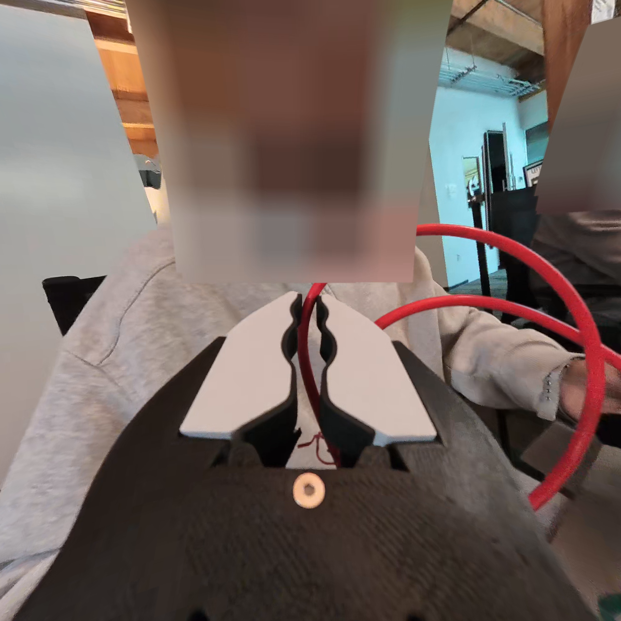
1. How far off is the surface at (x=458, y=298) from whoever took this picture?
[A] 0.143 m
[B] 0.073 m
[A] 0.143 m
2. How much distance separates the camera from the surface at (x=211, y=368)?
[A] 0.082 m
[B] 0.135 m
[A] 0.082 m
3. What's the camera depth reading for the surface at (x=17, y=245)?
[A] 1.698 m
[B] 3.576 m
[A] 1.698 m
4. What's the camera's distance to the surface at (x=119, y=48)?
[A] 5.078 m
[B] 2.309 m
[B] 2.309 m
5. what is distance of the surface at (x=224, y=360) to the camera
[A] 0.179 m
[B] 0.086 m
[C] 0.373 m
[B] 0.086 m
